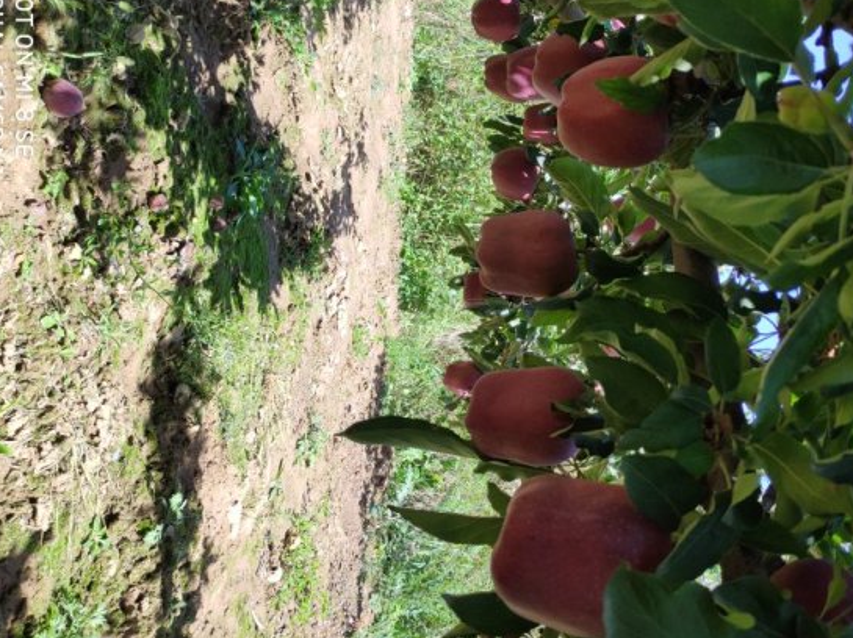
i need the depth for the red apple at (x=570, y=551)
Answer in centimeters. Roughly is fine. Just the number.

56

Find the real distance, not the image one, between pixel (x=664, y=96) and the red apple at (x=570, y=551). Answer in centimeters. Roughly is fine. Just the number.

23

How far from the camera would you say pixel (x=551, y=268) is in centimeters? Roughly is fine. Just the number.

72

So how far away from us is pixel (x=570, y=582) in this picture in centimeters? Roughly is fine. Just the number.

55

